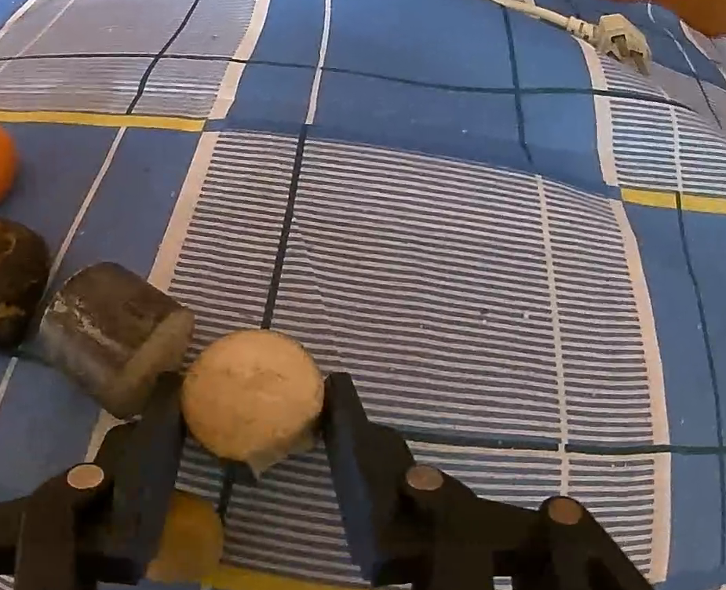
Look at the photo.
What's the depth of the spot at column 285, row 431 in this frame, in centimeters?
10.4 centimeters

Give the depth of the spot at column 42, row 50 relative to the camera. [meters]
0.199 meters

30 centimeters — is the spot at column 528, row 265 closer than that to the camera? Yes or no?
Yes

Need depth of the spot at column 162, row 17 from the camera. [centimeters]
22.0 centimeters

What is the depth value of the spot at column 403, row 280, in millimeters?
158 millimeters

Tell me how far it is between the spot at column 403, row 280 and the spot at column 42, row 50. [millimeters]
232 millimeters

